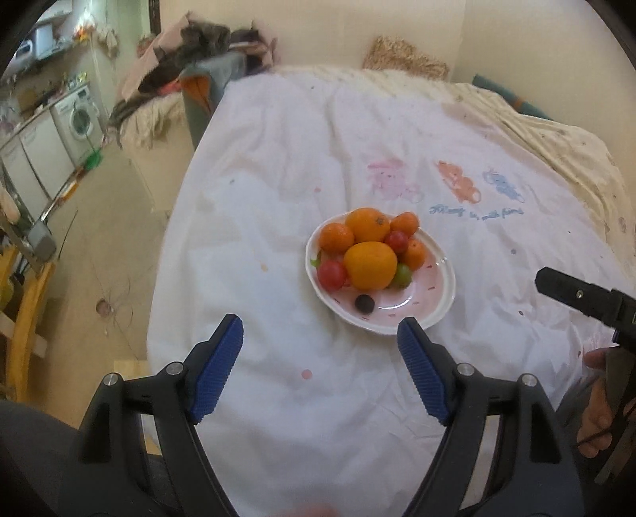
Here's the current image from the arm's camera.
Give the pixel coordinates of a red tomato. (330, 273)
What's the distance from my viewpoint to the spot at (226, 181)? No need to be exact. 367mm
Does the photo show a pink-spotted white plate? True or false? True
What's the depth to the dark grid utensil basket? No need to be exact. I don't see a dark grid utensil basket.
